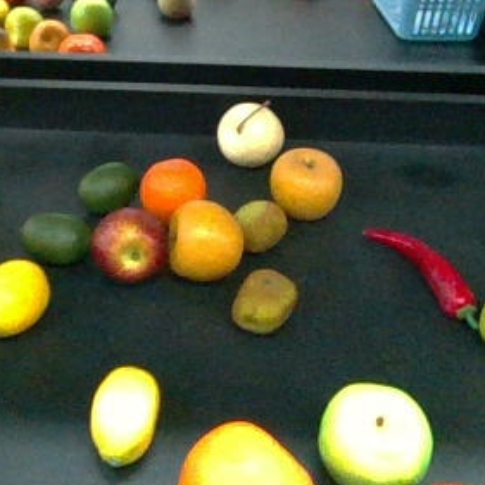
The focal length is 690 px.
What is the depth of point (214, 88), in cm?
101.6
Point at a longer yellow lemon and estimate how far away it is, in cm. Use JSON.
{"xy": [125, 411], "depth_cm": 55.6}
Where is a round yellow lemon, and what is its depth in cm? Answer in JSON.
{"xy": [11, 299], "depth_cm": 65.5}
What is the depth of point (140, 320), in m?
0.694
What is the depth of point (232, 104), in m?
1.009
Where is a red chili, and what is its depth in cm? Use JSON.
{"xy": [428, 266], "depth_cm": 73.4}
